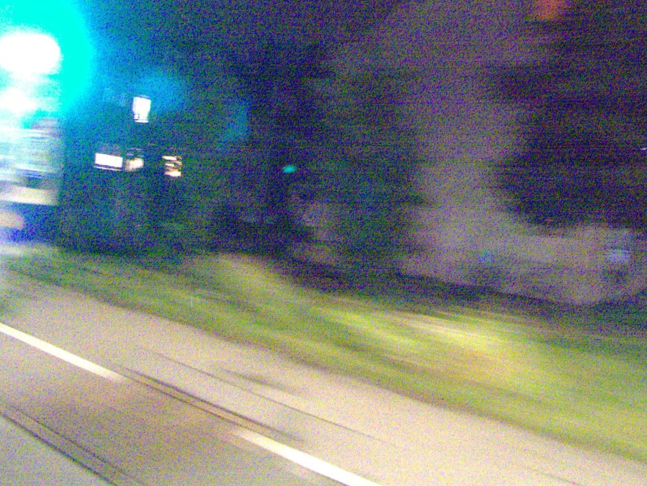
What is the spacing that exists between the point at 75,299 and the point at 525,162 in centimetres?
637

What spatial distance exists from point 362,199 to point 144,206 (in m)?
7.72

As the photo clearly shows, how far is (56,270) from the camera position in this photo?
29.1ft

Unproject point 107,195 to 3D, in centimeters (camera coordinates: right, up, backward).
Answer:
(-547, 118, -1496)

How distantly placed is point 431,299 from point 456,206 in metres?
5.73

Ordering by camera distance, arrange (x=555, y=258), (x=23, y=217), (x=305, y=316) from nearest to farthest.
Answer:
1. (x=305, y=316)
2. (x=23, y=217)
3. (x=555, y=258)

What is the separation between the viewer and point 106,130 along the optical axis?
30.2 metres

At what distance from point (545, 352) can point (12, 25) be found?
6.50 metres

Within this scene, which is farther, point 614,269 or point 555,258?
point 614,269

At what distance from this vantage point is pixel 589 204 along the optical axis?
7.22 metres

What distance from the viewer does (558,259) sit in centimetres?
1510

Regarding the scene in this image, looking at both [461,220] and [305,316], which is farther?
[461,220]

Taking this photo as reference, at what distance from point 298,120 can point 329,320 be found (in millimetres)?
33301

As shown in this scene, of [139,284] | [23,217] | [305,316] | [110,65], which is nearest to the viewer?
[305,316]

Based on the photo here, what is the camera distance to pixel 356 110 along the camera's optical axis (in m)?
9.77

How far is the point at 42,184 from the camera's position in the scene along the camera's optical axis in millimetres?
9200

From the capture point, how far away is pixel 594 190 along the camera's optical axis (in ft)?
23.7

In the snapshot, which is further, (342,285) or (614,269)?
(614,269)

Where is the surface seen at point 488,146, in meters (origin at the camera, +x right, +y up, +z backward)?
(5.15, 2.91, -16.46)

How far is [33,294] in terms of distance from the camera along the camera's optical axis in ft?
22.6

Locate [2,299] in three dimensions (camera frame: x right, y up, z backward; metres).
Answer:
(-3.14, -0.54, -5.92)

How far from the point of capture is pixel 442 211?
17370mm

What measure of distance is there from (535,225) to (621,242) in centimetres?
1138
